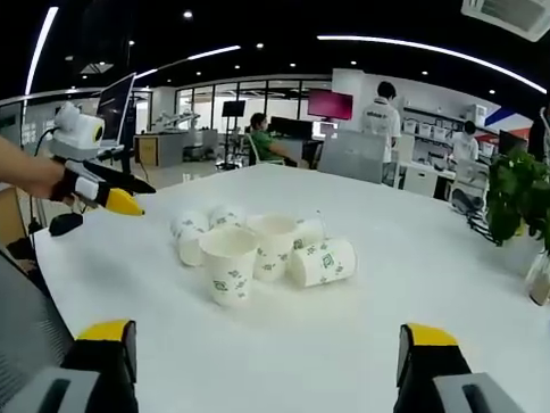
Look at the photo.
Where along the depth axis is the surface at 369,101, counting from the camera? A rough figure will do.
4376mm

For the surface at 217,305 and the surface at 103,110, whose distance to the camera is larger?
the surface at 103,110

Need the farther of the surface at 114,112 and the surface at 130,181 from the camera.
the surface at 114,112

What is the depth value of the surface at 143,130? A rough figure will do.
4889mm

